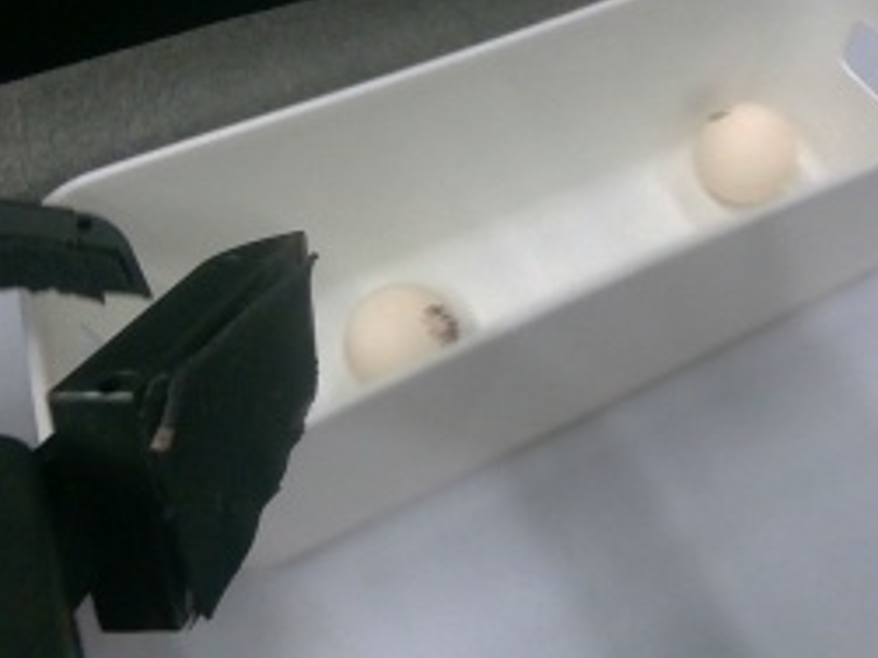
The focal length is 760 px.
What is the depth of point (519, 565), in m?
0.24
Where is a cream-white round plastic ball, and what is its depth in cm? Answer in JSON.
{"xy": [746, 155], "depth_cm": 30.5}
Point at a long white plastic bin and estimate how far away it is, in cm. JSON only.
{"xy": [484, 176], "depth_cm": 28.3}
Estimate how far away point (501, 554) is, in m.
0.24
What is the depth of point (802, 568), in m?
0.24
